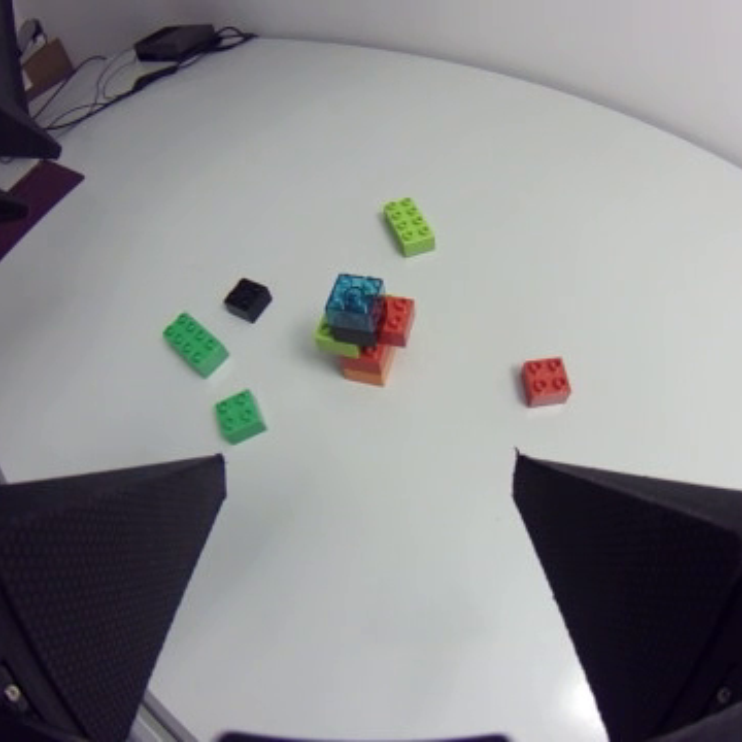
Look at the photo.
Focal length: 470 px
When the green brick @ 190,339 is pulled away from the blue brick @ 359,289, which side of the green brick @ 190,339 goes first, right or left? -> Left.
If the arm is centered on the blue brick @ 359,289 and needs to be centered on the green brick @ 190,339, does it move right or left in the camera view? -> Left.
